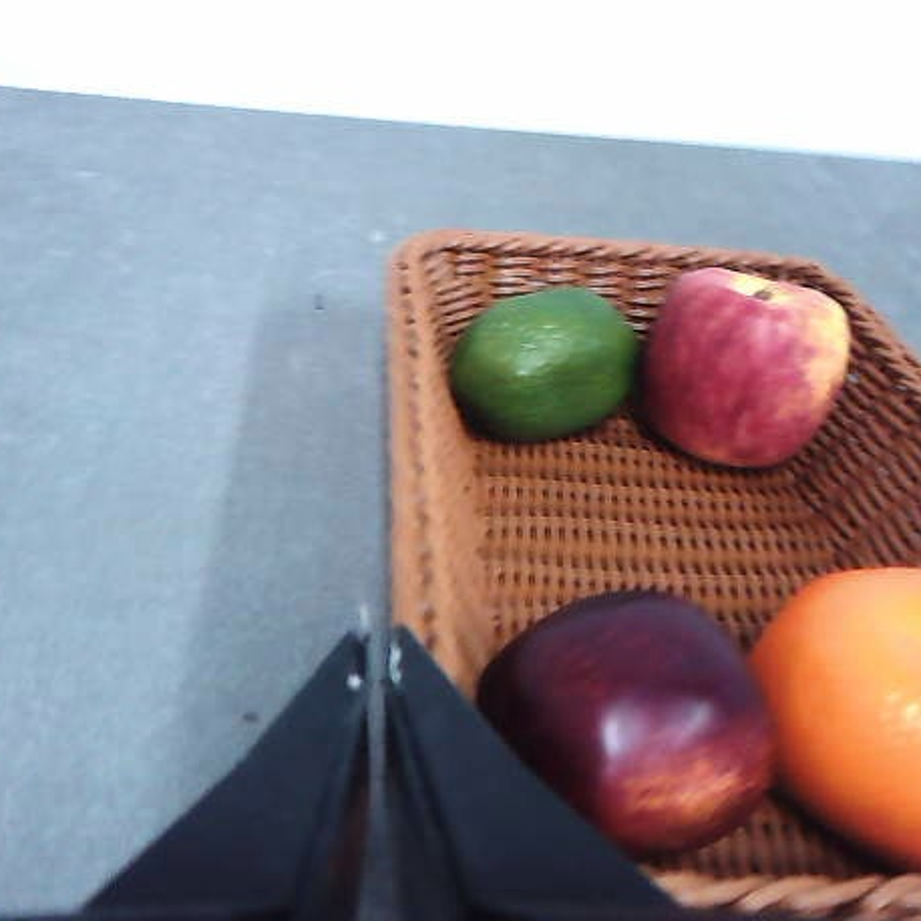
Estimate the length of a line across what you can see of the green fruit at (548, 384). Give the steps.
Actual size ≈ 5.6 cm
Edge pixels: (529, 294), (560, 437)
Apparent size = sqrt((560 - 529)^2 + (437 - 294)^2) = 146 px
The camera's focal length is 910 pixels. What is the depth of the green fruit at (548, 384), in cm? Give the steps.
Distance = focal length * actual size / apparent size = 910 * 5.6 / 146 = 34.9 cm
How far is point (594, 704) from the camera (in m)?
0.20
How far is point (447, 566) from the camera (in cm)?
24.2
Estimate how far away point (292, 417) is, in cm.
39.0
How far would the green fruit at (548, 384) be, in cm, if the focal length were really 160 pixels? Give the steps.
Distance = focal length * actual size / apparent size = 160 * 5.6 / 146 = 6.1 cm
